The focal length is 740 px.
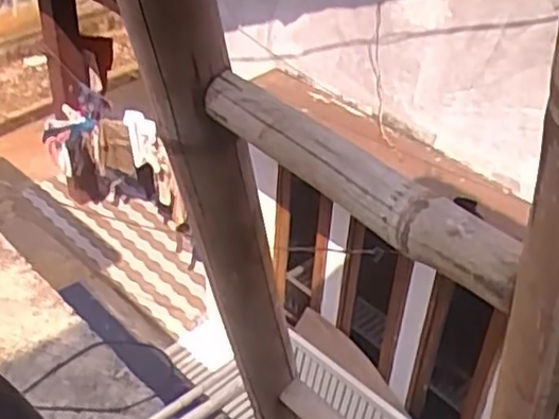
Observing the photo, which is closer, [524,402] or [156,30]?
[524,402]

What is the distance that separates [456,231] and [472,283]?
0.028 m

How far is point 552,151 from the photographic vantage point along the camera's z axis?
0.832ft

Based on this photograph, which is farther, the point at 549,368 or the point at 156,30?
the point at 156,30

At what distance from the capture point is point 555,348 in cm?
32.0

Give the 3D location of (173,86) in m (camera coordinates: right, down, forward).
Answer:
(-0.073, -0.084, 0.505)

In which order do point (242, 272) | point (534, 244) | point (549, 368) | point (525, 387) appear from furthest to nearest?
point (242, 272)
point (525, 387)
point (549, 368)
point (534, 244)

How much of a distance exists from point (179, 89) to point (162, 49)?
3.2cm

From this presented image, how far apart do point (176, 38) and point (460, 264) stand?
0.231 metres

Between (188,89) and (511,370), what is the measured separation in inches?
10.70

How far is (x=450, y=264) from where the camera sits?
0.389m

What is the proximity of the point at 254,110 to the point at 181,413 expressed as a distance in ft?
4.862

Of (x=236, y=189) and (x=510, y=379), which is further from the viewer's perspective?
(x=236, y=189)

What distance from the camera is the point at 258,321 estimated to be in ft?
2.458

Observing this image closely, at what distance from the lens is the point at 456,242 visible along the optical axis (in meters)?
0.385

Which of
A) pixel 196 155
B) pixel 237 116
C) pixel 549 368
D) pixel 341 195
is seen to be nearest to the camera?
pixel 549 368

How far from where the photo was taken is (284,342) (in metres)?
0.801

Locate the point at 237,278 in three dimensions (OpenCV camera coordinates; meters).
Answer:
(-0.040, 0.065, 0.697)

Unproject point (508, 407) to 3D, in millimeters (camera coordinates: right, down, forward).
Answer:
(123, 106, 401)

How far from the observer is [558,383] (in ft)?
1.103

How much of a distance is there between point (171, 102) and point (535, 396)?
0.304 meters

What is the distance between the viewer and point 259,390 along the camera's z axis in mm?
866

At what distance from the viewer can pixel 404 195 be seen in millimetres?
410
